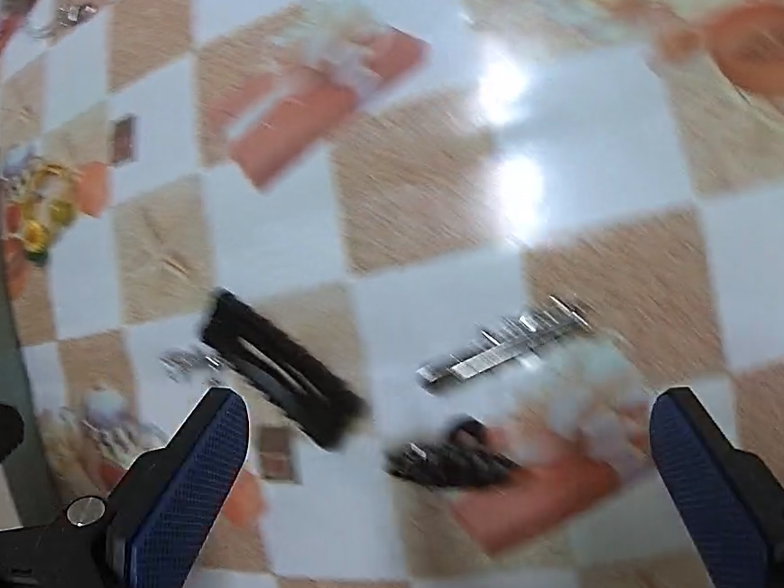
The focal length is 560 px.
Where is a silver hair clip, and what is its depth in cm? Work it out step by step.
Location: (533, 329)
Edges: (417, 374), (579, 310)
Span in pixels = √((579 - 417)² + (374 - 310)²) = 174 px
True span ≈ 6.5 cm
Distance from the camera = focal length · true span / span in pixels = 560 · 6.5 / 174 = 20.9 cm
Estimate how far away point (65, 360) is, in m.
0.261
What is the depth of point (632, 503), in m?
0.181
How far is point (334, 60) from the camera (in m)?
0.225
